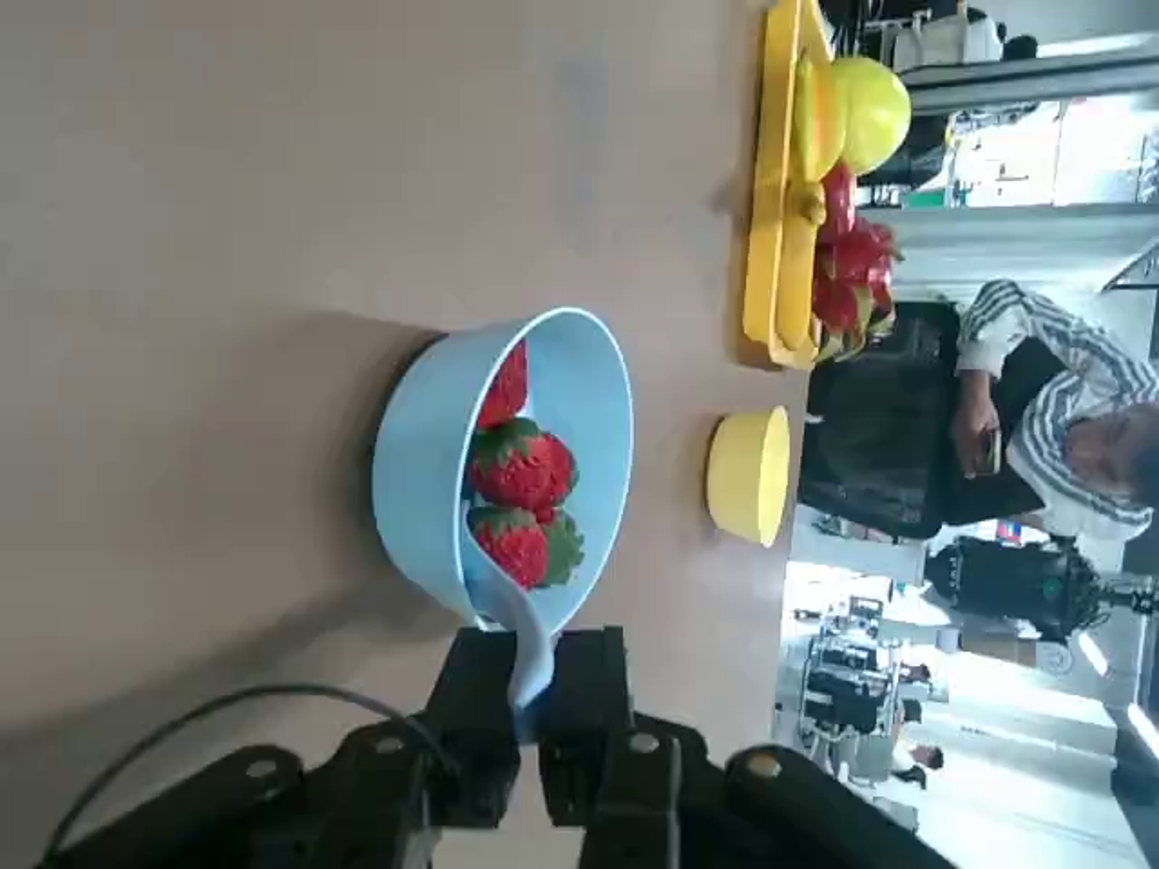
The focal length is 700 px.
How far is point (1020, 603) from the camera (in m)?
2.135
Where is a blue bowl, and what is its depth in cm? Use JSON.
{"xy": [424, 507], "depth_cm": 20.5}
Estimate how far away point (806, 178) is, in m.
0.607
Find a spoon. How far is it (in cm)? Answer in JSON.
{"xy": [531, 645], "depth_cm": 13.8}
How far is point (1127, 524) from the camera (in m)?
1.262
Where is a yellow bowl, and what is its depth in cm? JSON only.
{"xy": [745, 473], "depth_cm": 54.3}
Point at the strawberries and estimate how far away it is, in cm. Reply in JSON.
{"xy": [518, 466], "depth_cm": 24.6}
